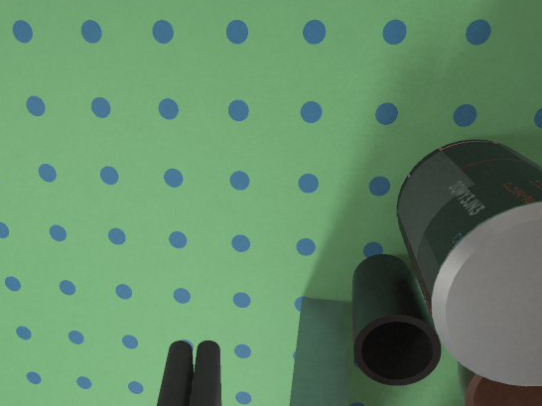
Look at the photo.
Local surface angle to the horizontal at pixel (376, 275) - 88°
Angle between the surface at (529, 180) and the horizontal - 90°
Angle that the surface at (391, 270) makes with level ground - 87°
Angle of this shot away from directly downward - 20°
